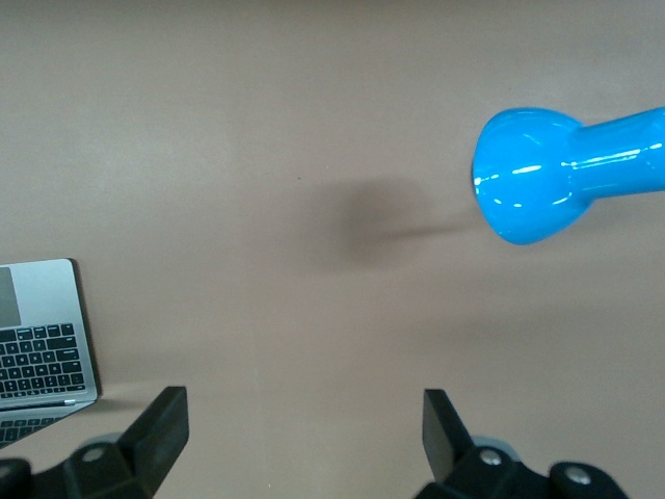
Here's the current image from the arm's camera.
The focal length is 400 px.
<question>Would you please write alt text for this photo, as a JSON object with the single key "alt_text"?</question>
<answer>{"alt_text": "A glossy blue object with a rounded end and part of a silver laptop on a plain beige surface, with two black gripper fingers at the bottom edge."}</answer>
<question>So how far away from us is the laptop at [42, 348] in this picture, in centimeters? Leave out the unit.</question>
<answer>56.5</answer>
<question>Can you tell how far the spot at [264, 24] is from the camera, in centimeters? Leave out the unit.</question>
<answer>52.8</answer>
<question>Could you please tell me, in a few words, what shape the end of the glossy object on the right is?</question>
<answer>Rounded and bulbous, like a knob</answer>
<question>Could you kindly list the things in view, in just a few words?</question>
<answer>Laptop, glossy blue object, black gripper fingers, beige surface</answer>
